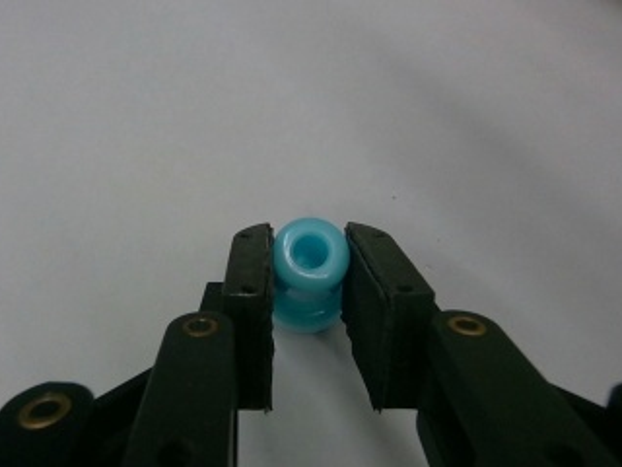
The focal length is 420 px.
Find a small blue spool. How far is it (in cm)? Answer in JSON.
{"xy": [310, 242], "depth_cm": 7.8}
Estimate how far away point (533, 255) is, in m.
0.124
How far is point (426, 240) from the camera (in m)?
0.128
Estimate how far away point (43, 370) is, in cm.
12.1
